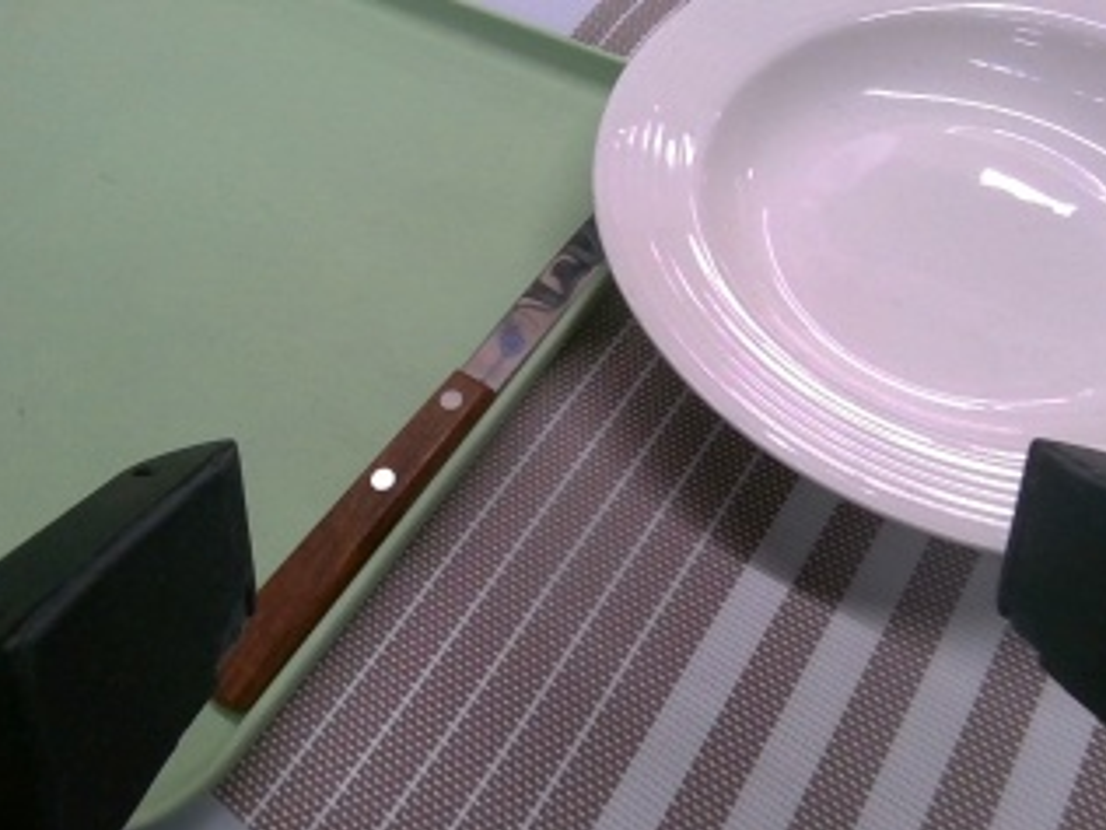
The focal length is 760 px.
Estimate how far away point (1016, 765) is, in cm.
16.4
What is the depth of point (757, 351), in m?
0.184
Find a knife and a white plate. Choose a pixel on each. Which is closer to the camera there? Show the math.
Knife: at (320, 569), depth: about 18.2 cm
White plate: at (946, 201), depth: about 22.9 cm
Compare the depths: 18.2 < 22.9
Answer: knife
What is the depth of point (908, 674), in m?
0.174
